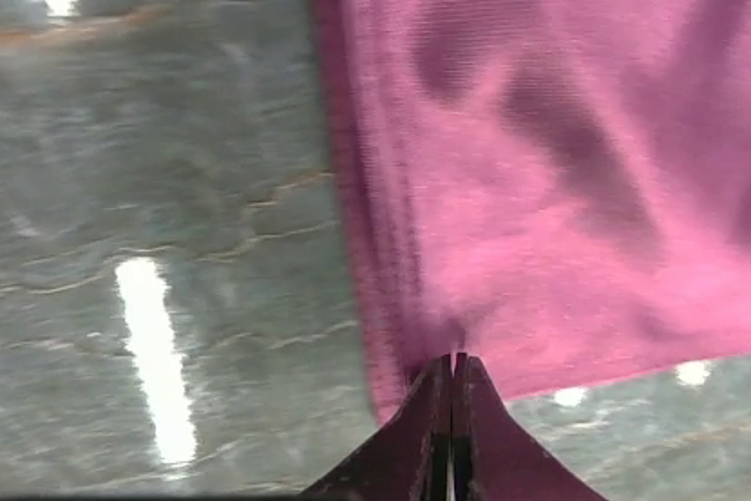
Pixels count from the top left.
What's the approach-axis offset to the cloth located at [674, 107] from the fingertips, in cm? Leave out the unit. 2.6
how far left-right is the cloth relative to the hand
Answer in cm. right by 4.0
